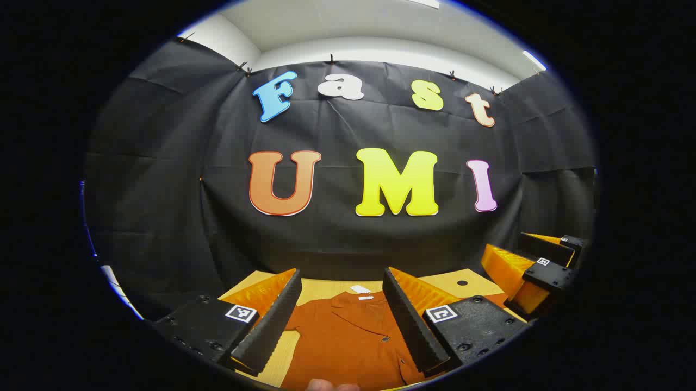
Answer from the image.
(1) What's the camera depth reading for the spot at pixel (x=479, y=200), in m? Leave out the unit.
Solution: 0.520
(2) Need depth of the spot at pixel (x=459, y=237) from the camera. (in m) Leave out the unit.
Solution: 0.566
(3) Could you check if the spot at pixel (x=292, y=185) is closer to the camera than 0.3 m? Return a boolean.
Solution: false
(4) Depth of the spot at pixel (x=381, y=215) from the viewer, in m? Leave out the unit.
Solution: 0.581
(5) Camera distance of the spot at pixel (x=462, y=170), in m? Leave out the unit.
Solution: 0.533
